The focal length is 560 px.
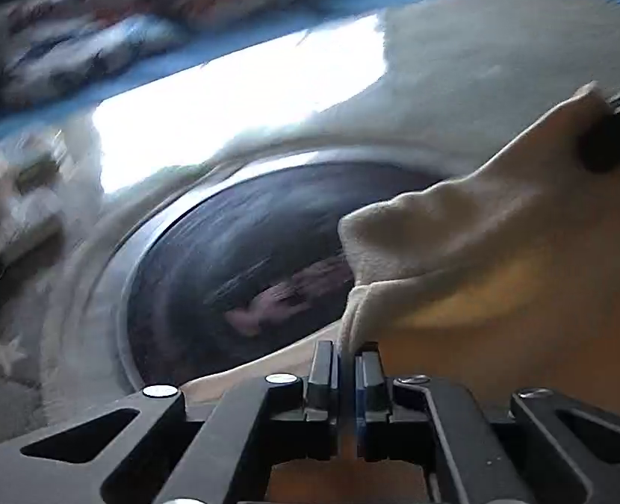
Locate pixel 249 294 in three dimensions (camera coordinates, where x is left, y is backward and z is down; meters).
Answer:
(0.032, -0.290, 0.022)

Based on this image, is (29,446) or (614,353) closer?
(29,446)

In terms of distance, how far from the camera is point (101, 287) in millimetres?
307

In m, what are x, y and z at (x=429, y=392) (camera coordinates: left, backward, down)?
(-0.023, -0.104, 0.027)

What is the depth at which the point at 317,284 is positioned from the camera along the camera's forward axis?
11.41 inches

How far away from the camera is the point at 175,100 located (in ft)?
1.62

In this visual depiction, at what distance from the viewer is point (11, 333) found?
0.28 m

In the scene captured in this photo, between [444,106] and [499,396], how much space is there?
0.30 meters

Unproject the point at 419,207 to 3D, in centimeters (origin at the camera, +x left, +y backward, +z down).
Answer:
(-3.4, -17.1, -1.4)

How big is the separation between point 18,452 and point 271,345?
0.20 m

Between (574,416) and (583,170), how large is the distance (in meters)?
0.13

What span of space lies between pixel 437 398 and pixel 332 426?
2.2 cm

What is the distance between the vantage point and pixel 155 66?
4.929 ft

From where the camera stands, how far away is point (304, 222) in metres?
0.33

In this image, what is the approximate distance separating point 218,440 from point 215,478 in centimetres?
1.2

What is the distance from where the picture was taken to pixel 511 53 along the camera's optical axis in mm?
490

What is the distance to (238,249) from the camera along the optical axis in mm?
320

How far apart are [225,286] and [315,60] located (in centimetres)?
30.8

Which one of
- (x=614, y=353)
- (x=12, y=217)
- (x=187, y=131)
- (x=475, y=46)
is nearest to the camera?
(x=614, y=353)

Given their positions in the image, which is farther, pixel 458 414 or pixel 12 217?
pixel 12 217

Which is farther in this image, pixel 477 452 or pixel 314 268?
pixel 314 268

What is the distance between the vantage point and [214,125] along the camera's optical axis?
1.453ft

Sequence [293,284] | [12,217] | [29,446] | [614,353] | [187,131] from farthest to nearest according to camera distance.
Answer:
[187,131] > [12,217] > [293,284] > [614,353] > [29,446]
